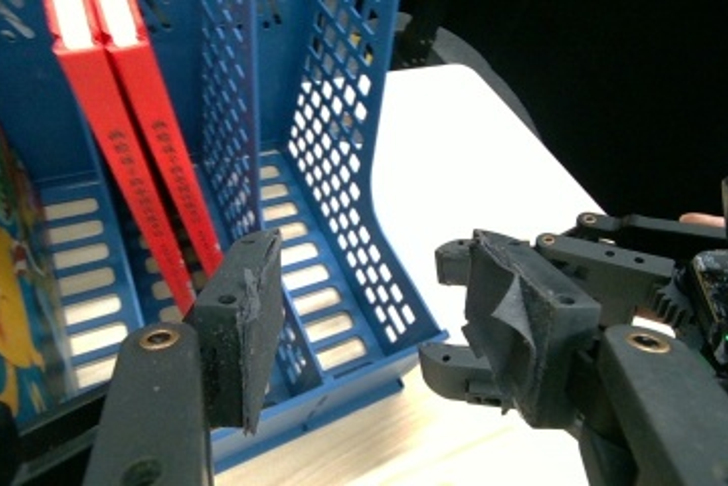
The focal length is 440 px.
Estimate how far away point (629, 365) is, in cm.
6.2
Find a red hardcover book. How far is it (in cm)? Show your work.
Location: (156, 132)
Opposite edges: (144, 140), (179, 128)
Apparent span = √((179 − 144)² + (140 − 128)²) = 37 px
Physical span ≈ 1.2 cm
Depth = focal length × physical span / apparent span = 440 × 1.2 / 37 = 14.3 cm
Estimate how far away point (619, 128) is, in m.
1.083
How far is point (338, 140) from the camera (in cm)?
33.5
